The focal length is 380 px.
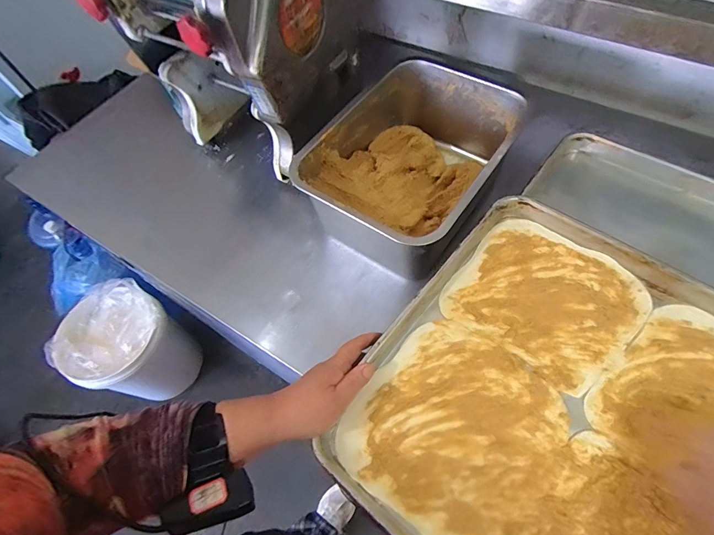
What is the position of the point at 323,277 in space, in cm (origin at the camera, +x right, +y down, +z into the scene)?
(-5.5, 1.7, 64.5)

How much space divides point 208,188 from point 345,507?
114.9 centimetres

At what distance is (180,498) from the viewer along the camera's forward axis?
319 mm

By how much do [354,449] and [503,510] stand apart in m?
0.152

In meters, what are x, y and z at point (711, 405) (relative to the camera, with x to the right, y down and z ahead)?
(0.356, 0.139, 0.359)

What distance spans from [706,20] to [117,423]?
0.736 m

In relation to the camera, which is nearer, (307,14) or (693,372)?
(693,372)

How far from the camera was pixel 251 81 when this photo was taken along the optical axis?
0.547 meters

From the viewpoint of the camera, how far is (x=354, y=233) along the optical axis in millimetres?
672

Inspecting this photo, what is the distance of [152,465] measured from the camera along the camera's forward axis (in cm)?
31.4

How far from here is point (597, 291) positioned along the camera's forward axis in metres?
0.435

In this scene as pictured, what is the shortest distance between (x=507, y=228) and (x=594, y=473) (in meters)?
0.289

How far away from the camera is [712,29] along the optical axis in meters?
0.422

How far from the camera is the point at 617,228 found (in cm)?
52.2

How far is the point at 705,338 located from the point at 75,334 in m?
1.354

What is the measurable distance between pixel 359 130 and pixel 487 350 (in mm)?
452

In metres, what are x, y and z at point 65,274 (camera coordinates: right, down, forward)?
(-0.868, 0.021, 1.168)

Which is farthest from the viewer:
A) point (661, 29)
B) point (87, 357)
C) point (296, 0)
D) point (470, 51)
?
point (87, 357)

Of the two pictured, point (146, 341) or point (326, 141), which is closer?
point (326, 141)

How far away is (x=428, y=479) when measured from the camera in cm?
36.5

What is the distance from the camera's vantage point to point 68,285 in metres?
1.167

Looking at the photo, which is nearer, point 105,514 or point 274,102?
point 105,514

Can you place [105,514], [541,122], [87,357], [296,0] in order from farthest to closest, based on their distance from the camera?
[87,357] > [541,122] > [296,0] > [105,514]
